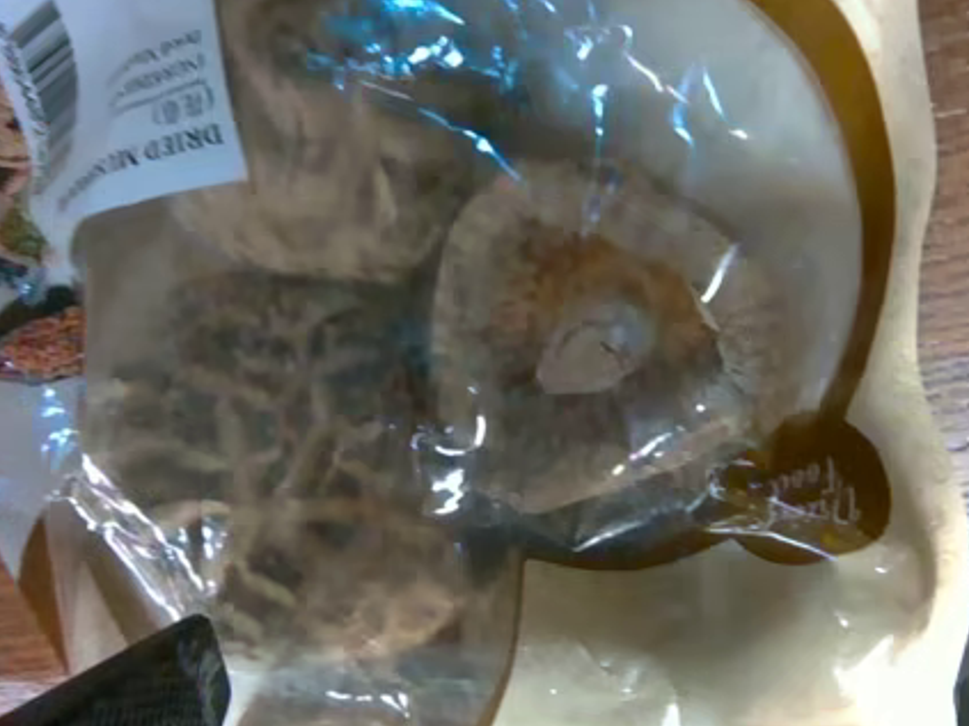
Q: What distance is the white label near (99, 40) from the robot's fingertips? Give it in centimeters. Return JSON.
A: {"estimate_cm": 10.0}
